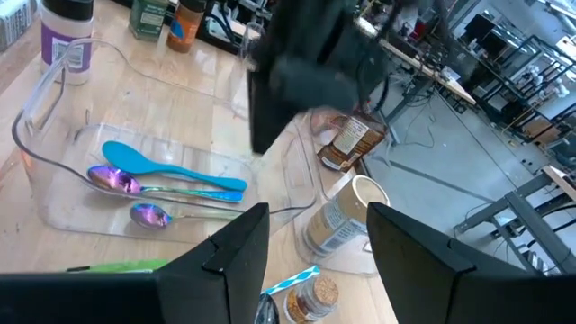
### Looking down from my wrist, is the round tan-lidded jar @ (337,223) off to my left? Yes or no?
No

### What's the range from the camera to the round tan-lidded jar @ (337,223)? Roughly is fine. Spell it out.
Thirty-six centimetres

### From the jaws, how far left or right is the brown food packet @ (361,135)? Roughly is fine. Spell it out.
Right eleven centimetres

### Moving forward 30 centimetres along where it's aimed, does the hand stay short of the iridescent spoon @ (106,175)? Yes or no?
No

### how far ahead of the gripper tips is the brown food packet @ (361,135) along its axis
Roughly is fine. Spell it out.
Thirty-nine centimetres

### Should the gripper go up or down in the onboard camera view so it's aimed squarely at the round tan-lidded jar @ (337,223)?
Down

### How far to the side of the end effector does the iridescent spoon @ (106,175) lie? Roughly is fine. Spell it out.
Left twenty-one centimetres

